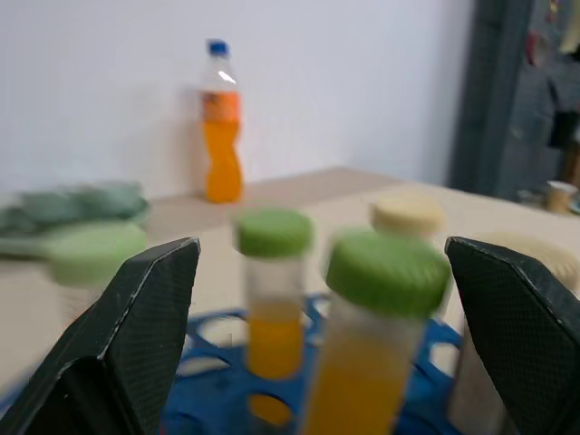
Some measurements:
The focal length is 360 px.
1. Depth of the surface at x=2, y=195 from the viewer?
484 mm
2. Could you figure out which of the surface at x=274, y=420 and the surface at x=372, y=352 is farther away?
the surface at x=274, y=420
3. From the camera, how far is the surface at x=85, y=179?
543 mm
